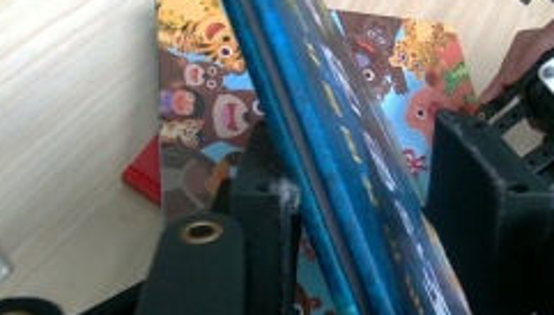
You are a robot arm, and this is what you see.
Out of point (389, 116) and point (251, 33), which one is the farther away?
point (389, 116)
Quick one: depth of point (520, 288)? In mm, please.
77 mm
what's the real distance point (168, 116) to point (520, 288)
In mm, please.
261 mm
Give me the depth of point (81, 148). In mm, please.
320 mm
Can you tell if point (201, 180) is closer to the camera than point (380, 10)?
yes
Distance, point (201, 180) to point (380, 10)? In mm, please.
247 mm
